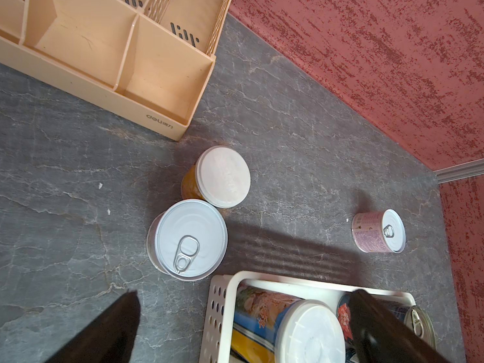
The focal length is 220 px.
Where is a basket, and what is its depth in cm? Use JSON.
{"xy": [225, 304], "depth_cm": 20.1}
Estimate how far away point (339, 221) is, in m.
0.43
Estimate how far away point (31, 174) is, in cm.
21.8
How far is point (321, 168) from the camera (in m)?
0.44
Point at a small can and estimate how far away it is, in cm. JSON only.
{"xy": [379, 232], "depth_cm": 39.7}
